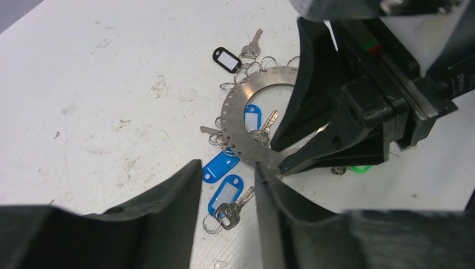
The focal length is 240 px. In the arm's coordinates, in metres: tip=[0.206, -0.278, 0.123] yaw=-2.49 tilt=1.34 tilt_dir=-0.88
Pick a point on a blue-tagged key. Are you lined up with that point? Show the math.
Blue-tagged key: pixel (229, 190)
Spot straight below the gripper: (247, 200)
Error right in the image ≈ -0.019 m
Error up in the image ≈ 0.010 m
Image right, in the arm's axes = (cos(yaw), sin(yaw)) = (cos(-2.49), sin(-2.49)) = (-0.795, -0.606)
Image up, in the arm's axes = (-sin(yaw), cos(yaw)) = (0.606, -0.795)
Move = error right × image right + error up × image up = -0.019 × (-0.795, -0.606) + 0.010 × (0.606, -0.795) = (0.021, 0.004) m
Target = tip + move = (0.206, -0.278) + (0.021, 0.004) = (0.227, -0.274) m
Distance to move = √(0.021² + 0.004²) = 0.021 m
Lined up (within 0.02 m)? 0.021 ≥ 0.02, so no
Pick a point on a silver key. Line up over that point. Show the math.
Silver key: pixel (251, 50)
Spot straight below the gripper: (247, 200)
Error right in the image ≈ 0.007 m
Error up in the image ≈ 0.199 m
Image right, in the arm's axes = (cos(yaw), sin(yaw)) = (cos(-2.49), sin(-2.49)) = (-0.795, -0.606)
Image up, in the arm's axes = (-sin(yaw), cos(yaw)) = (0.606, -0.795)
Move = error right × image right + error up × image up = 0.007 × (-0.795, -0.606) + 0.199 × (0.606, -0.795) = (0.115, -0.162) m
Target = tip + move = (0.206, -0.278) + (0.115, -0.162) = (0.321, -0.440) m
Distance to move = √(0.115² + (-0.162)²) = 0.199 m
Already lined up (within 0.02 m)? 0.199 ≥ 0.02, so no
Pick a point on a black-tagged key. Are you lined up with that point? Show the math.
Black-tagged key: pixel (224, 58)
Spot straight below the gripper: (247, 200)
Error right in the image ≈ -0.030 m
Error up in the image ≈ 0.189 m
Image right, in the arm's axes = (cos(yaw), sin(yaw)) = (cos(-2.49), sin(-2.49)) = (-0.795, -0.606)
Image up, in the arm's axes = (-sin(yaw), cos(yaw)) = (0.606, -0.795)
Move = error right × image right + error up × image up = -0.030 × (-0.795, -0.606) + 0.189 × (0.606, -0.795) = (0.138, -0.132) m
Target = tip + move = (0.206, -0.278) + (0.138, -0.132) = (0.344, -0.410) m
Distance to move = √(0.138² + (-0.132)²) = 0.191 m
Lined up (within 0.02 m)? 0.191 ≥ 0.02, so no
